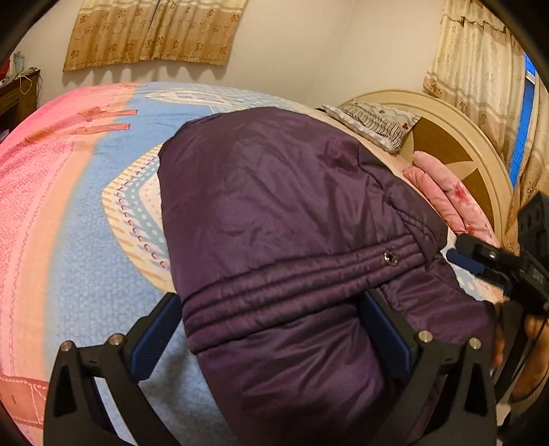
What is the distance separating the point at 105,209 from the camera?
0.578ft

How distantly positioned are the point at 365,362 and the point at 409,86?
5.740 feet

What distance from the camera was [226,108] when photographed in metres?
0.560

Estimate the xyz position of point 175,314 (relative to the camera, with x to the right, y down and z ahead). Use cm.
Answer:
(-5.4, 4.5, 10.7)

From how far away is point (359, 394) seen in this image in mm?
79

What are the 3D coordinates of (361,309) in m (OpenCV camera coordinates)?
(0.053, 0.043, 0.109)

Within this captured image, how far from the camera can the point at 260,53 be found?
4.620 feet

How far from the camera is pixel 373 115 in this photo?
1.171 meters

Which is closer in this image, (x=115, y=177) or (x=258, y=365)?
(x=258, y=365)

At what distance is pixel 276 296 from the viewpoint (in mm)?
108

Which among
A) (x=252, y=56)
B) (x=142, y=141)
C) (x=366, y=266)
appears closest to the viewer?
(x=366, y=266)

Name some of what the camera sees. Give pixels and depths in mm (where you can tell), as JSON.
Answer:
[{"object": "patterned pillow", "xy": [374, 120], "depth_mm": 1152}, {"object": "round headboard", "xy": [446, 137]}, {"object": "folded pink quilt", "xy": [443, 195], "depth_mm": 647}, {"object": "dark purple padded jacket", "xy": [292, 206]}]

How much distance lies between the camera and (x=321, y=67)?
1.685m

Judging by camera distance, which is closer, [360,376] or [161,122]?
[360,376]

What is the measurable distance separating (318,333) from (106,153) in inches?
13.68

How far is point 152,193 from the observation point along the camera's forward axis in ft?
0.702

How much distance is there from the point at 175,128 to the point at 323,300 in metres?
0.402

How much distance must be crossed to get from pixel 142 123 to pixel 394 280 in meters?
0.480
